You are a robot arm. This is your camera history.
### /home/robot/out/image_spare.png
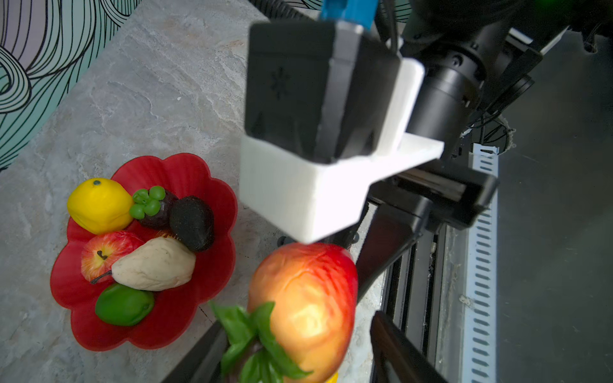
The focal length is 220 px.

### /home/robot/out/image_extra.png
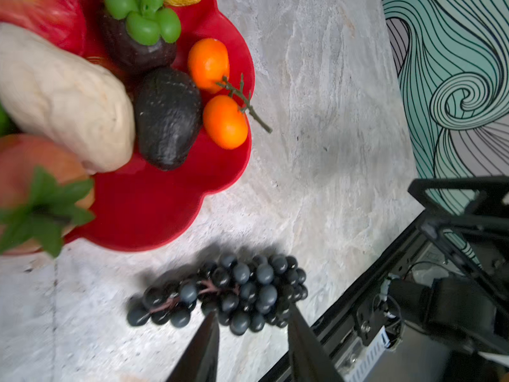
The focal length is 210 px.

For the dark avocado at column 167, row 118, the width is 5.2 centimeters.
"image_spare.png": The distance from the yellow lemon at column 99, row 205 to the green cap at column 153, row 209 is 6.0 centimeters.
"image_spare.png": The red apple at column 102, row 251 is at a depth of 27.5 centimeters.
